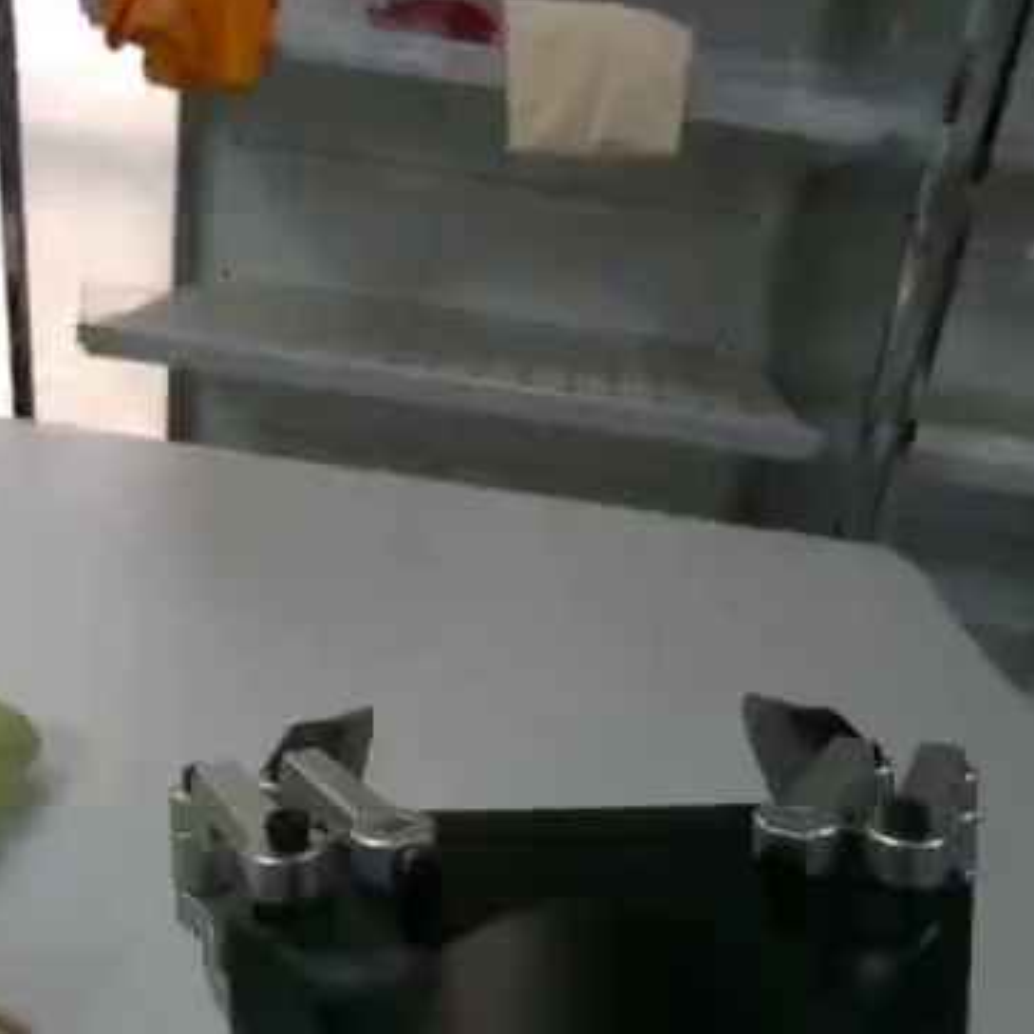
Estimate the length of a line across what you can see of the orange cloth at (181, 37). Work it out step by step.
Physical size ≈ 18.1 cm
Edges: (106, 37), (269, 37)
Apparent size = 269 - 106 = 163 px
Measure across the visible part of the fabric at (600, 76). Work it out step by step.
Physical size ≈ 18.9 cm
Edges: (508, 76), (685, 76)
Apparent size = 685 - 508 = 177 px
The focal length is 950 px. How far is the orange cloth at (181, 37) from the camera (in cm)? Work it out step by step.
Depth = focal length * physical size / apparent size = 950 * 18.1 / 163 = 105.5 cm
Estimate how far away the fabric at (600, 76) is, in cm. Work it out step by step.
Depth = focal length * physical size / apparent size = 950 * 18.9 / 177 = 101.4 cm
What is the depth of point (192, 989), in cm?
23.8
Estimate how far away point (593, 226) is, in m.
1.412
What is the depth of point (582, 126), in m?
1.022
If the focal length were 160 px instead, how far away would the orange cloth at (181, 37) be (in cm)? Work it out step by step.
Depth = focal length * physical size / apparent size = 160 * 18.1 / 163 = 17.8 cm
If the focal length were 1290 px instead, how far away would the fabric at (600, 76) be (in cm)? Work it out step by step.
Depth = focal length * physical size / apparent size = 1290 * 18.9 / 177 = 137.7 cm
